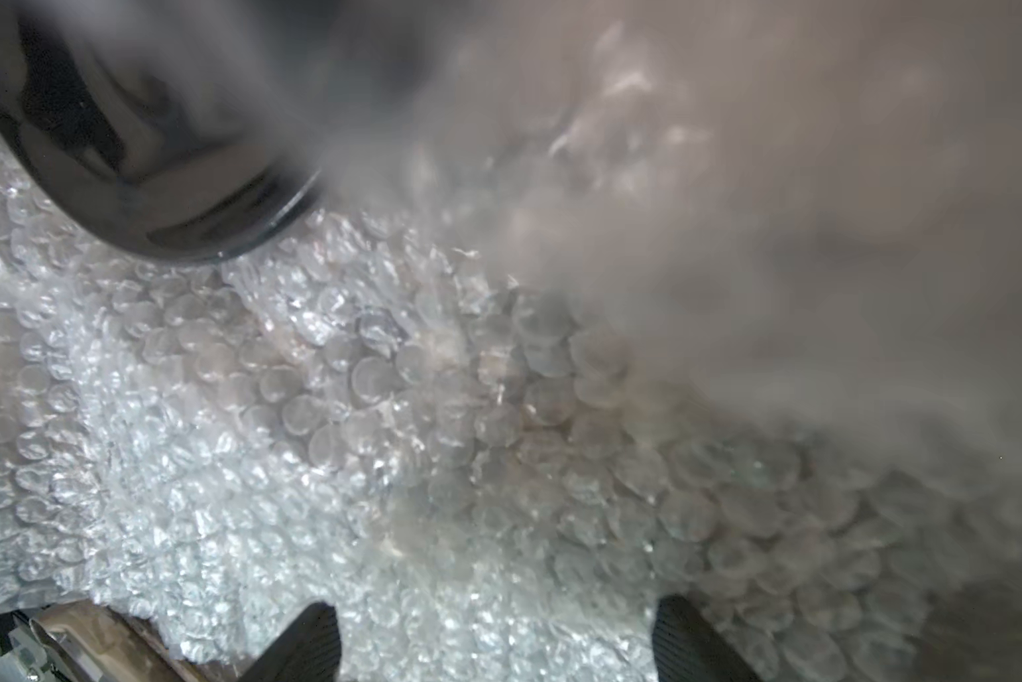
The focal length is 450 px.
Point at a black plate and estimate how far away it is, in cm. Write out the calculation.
Position in the image: (93, 158)
Opposite edges: (51, 198), (130, 67)
Size in pixels = √((130 - 51)² + (198 - 67)²) = 153 px
True size ≈ 3.6 cm
Depth = focal length × true size / size in pixels = 450 × 3.6 / 153 = 10.6 cm
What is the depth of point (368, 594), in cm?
13.6
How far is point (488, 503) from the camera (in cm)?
10.8
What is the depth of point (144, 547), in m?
0.175
